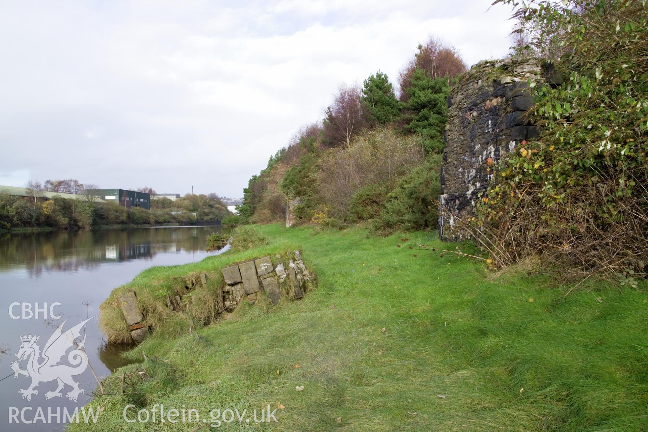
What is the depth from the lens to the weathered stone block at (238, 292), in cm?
785.5
